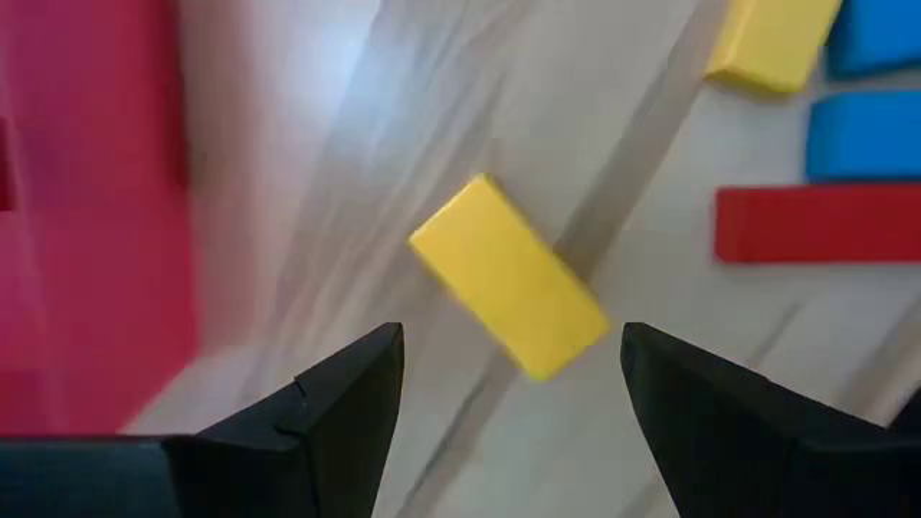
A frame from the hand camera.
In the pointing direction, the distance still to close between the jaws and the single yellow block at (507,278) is 0.03 metres.
